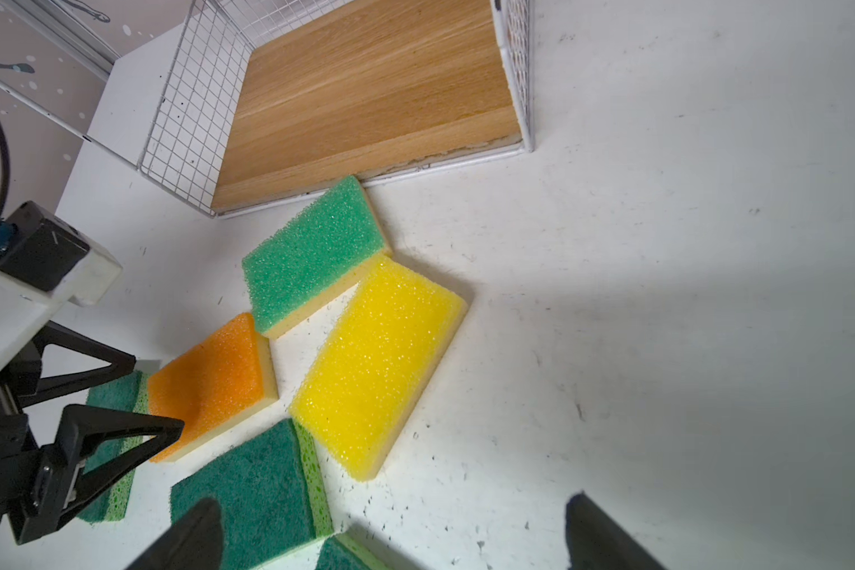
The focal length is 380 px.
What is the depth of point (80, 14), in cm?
63.1
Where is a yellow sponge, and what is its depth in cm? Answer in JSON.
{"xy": [384, 347], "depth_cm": 22.9}
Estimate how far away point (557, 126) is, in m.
0.242
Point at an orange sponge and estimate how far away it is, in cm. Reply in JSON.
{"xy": [216, 384], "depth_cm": 28.5}
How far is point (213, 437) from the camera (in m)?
0.288
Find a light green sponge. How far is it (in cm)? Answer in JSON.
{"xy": [317, 256], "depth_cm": 28.1}
